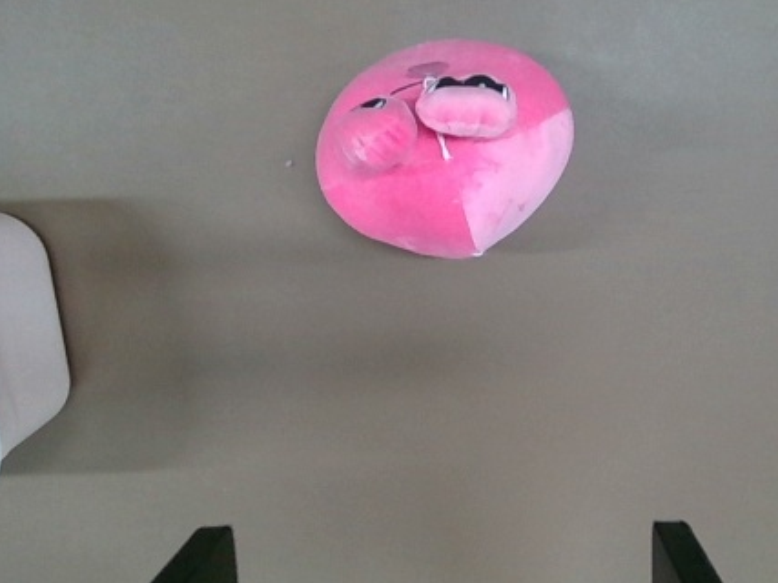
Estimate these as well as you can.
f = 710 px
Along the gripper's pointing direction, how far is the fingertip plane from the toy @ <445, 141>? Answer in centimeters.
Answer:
28.3 centimeters
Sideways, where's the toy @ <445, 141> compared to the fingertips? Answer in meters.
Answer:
left 0.015 meters
